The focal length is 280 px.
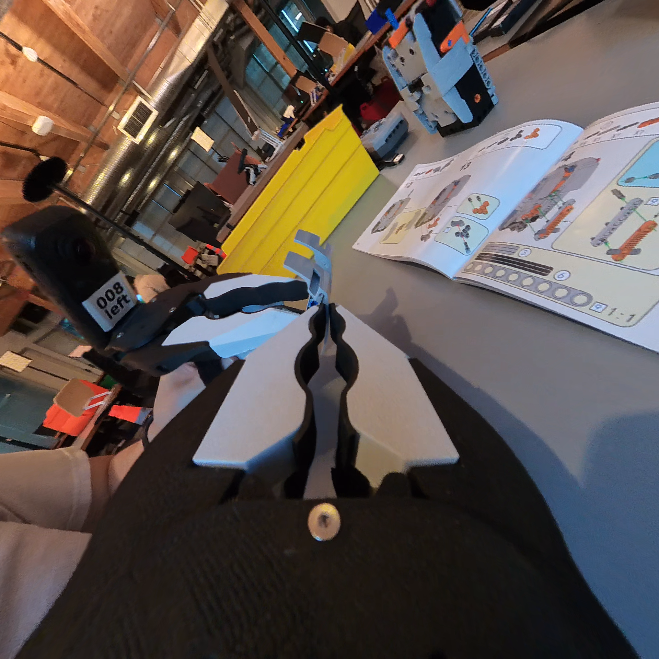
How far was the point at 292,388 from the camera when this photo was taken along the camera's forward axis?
8.4 cm

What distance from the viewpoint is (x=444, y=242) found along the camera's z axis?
0.658ft

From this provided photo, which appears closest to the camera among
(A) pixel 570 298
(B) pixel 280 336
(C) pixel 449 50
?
(B) pixel 280 336

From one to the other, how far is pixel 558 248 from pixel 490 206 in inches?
2.62

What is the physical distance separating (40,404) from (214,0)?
24.586ft

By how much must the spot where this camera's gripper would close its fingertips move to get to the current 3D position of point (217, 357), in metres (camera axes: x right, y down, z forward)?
(-0.068, 0.030, 0.018)

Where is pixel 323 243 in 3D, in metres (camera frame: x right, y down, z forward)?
(-0.010, -0.138, 0.441)

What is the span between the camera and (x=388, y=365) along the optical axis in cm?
9.3

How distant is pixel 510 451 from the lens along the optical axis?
0.07 m

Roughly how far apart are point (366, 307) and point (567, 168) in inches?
6.32

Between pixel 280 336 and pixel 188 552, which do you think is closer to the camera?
pixel 188 552

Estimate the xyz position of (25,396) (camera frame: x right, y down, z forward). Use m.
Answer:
(-5.178, 1.148, 4.705)

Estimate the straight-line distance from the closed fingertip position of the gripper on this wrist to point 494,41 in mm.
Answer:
487

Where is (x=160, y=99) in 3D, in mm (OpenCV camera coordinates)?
(-3057, -4159, 4989)

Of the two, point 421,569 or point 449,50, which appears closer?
point 421,569

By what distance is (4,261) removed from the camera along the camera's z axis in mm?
4966

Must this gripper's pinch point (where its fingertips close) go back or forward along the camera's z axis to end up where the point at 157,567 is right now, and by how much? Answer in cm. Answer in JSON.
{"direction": "back", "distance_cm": 10.8}

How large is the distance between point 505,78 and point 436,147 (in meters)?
0.09

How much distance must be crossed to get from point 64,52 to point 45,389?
5180 mm

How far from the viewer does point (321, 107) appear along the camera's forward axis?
3862mm

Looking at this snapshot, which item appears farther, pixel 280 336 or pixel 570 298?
pixel 570 298

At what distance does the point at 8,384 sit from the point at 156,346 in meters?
7.08

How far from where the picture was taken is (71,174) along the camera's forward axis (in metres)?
4.80

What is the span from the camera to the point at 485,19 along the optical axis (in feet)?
1.36

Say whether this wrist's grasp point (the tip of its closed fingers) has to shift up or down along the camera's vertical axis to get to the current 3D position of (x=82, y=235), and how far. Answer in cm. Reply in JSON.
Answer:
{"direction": "up", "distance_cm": 4.7}

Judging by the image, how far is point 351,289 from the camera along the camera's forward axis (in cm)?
29.6

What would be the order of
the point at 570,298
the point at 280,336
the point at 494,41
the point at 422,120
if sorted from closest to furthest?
1. the point at 280,336
2. the point at 570,298
3. the point at 422,120
4. the point at 494,41
